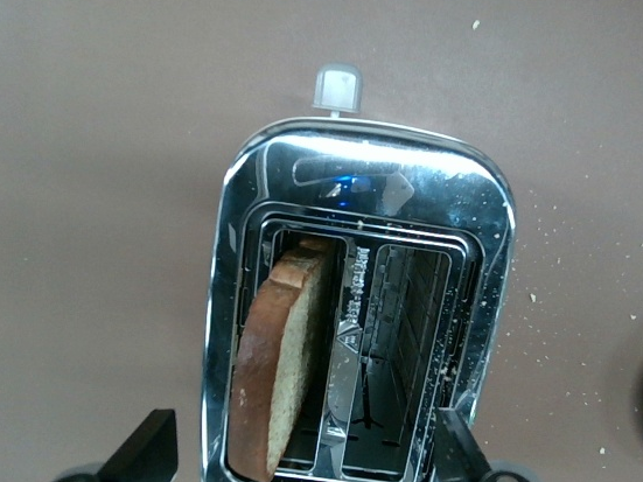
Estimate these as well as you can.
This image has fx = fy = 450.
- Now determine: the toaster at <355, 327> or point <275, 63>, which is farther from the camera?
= point <275, 63>
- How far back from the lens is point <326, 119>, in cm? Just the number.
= 21.8
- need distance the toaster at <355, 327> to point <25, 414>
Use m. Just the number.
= 0.418
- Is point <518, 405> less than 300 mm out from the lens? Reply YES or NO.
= NO
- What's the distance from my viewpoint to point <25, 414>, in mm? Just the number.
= 465
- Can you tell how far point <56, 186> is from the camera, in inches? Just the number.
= 16.1
